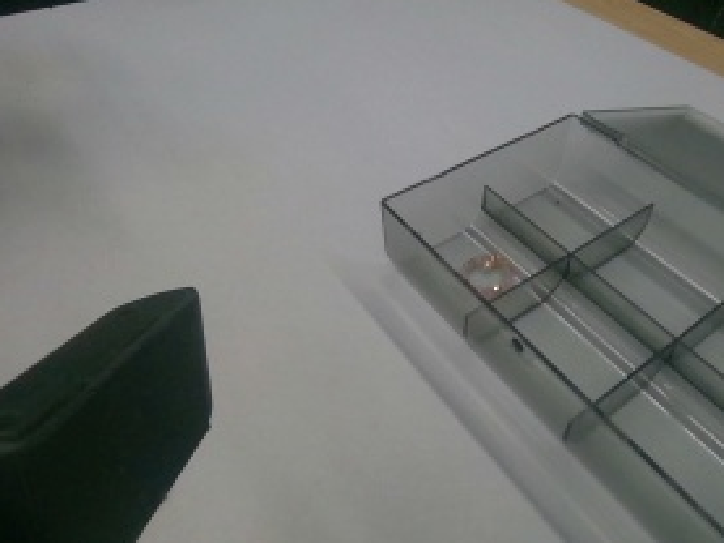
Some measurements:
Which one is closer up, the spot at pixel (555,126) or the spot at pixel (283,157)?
the spot at pixel (555,126)
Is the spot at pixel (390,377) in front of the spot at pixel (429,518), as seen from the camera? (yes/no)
no
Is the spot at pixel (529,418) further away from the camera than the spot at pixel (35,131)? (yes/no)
no
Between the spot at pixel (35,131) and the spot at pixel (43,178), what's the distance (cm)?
5.5 centimetres
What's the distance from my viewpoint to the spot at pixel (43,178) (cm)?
34.9 centimetres
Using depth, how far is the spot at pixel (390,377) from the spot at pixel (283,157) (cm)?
16.9 centimetres
